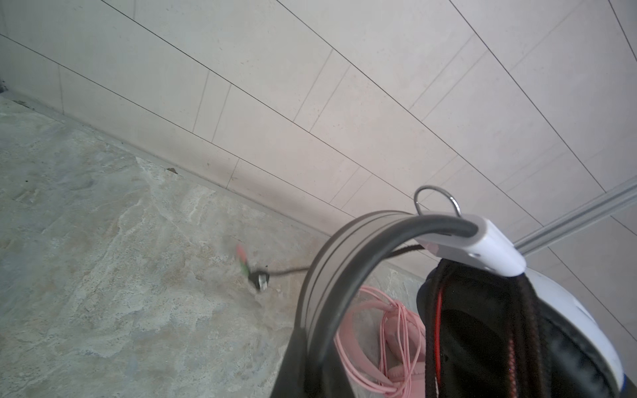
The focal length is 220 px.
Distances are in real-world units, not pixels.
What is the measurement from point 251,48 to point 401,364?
56.5 cm

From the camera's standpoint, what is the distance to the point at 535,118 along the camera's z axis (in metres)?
0.42

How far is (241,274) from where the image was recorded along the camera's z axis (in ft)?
1.30

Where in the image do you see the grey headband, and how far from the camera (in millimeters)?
(344, 248), 98 millimeters

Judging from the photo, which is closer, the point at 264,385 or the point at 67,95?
the point at 264,385

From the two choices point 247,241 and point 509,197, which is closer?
point 247,241

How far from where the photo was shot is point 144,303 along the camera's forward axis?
296 mm

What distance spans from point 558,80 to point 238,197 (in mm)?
629

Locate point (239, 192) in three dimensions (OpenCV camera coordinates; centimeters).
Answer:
(-16.6, -4.4, 53.7)

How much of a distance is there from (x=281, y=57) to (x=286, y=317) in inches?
16.26

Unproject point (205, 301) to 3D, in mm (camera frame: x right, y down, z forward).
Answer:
(-155, 127, 338)

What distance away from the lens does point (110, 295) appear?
0.923 ft

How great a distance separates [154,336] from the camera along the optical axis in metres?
0.28

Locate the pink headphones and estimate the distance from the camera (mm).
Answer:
(400,331), 430 mm

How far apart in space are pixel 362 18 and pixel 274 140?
0.24 m

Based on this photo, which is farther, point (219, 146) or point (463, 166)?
point (463, 166)

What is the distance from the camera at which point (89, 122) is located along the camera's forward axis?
42.1 centimetres

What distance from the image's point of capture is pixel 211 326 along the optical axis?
323 mm

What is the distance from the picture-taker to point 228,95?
0.40m
